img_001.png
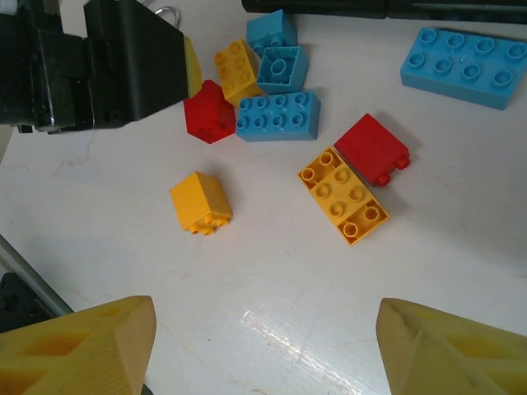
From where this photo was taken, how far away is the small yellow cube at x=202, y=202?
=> Depth: 9.9 inches.
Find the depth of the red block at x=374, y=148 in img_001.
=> Approximately 8.4 inches.
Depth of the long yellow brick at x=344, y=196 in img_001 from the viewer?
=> Roughly 8.4 inches.
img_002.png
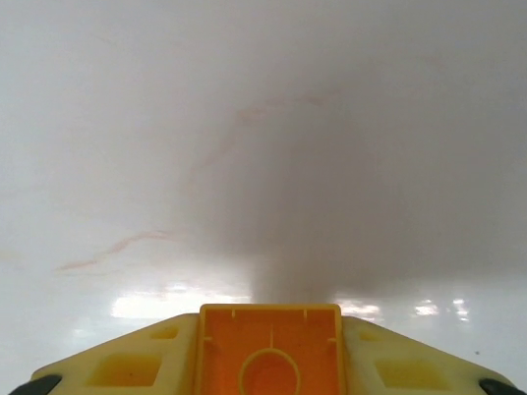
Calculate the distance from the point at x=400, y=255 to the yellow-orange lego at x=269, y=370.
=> It's about 2.0 inches.
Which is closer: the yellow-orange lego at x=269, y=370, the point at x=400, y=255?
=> The yellow-orange lego at x=269, y=370 is nearer the lens.
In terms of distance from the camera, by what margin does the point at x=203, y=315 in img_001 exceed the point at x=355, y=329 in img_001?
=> 2.3 inches.
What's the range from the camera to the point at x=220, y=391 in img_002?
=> Around 3.3 inches.
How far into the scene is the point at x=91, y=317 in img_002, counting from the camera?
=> 5.3 inches or so.
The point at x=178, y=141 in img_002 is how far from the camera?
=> I'd estimate 4.5 inches.
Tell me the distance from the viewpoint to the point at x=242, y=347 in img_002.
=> The depth is 3.4 inches.
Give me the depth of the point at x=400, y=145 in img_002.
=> That's 4.1 inches.
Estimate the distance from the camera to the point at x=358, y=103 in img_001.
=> Looks like 9.4 inches.
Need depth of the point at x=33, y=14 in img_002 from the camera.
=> It's about 4.4 inches away.
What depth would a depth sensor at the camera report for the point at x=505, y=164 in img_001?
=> The camera is 7.4 inches from the point at x=505, y=164 in img_001.
